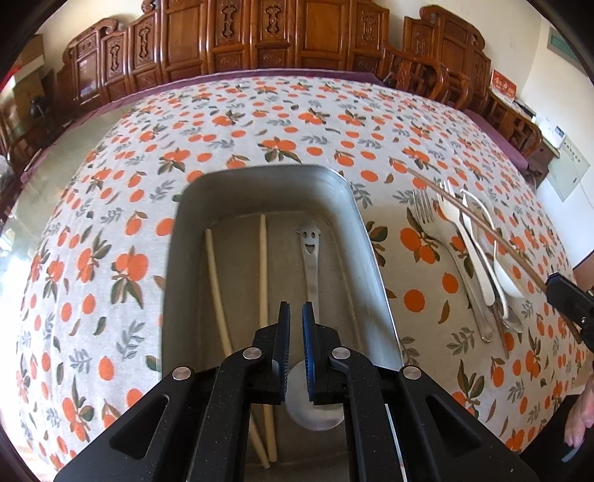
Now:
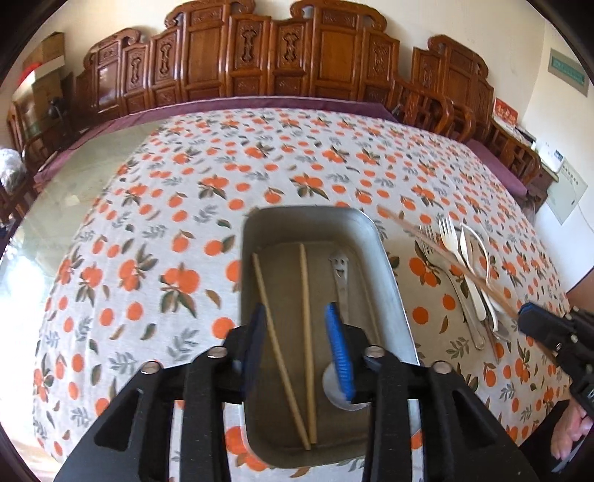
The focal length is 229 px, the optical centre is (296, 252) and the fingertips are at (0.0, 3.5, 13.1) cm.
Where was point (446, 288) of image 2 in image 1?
[447, 266]
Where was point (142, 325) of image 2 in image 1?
[94, 319]
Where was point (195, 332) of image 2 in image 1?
[141, 324]
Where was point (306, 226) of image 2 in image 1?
[266, 191]
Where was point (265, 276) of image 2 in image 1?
[218, 256]
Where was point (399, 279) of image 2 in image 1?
[387, 255]
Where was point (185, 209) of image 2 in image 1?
[143, 188]
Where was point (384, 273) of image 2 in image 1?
[361, 247]
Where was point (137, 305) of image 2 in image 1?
[90, 297]
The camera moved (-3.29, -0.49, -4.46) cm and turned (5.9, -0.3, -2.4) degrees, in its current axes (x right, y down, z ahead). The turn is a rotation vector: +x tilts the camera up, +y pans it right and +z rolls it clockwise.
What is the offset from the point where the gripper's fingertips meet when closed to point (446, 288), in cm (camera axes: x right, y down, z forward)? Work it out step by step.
In image 1: (447, 266)
Lens distortion: too large to triangulate
Estimated depth: about 23.0 cm
Right of the camera: about 18.0 cm
Down from the camera: about 4.4 cm
From the fingertips = (right, down, depth) - fingertips = (18.0, 4.4, 23.0) - (0.0, 3.5, 13.1) = (18.0, 0.9, 9.9) cm
Between the fingers? no
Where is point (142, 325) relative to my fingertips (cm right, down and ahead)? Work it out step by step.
In image 1: (94, 319)
Lens distortion: too large to triangulate
Estimated depth: about 17.8 cm
Right of the camera: about -15.1 cm
Down from the camera: about 7.1 cm
From the fingertips = (right, down, depth) - fingertips = (-15.1, 7.1, 17.8) - (0.0, 3.5, 13.1) = (-15.1, 3.6, 4.7) cm
Between the fingers? no
